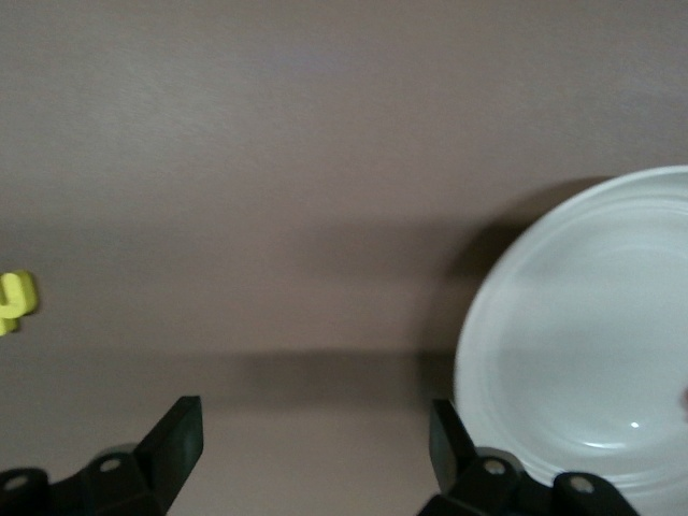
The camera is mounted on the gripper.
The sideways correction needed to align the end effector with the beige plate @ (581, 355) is 5.4 in right.
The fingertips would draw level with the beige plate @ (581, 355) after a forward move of 2.3 in.
